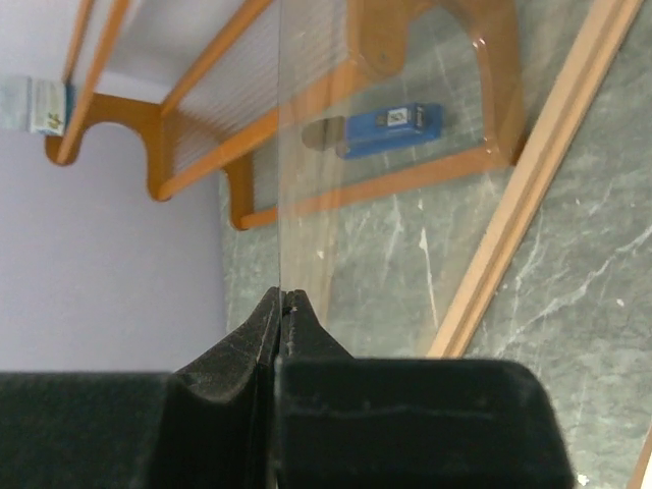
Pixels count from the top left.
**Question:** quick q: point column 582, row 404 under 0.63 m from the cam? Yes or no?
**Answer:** yes

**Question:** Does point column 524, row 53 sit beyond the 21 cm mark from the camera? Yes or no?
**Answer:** yes

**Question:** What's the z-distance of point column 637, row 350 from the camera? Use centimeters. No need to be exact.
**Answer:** 30 cm

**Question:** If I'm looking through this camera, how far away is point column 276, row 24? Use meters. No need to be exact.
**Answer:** 0.40 m

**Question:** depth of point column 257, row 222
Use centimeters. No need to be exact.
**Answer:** 69 cm

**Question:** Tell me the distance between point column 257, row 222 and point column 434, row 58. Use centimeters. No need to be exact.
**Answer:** 37 cm

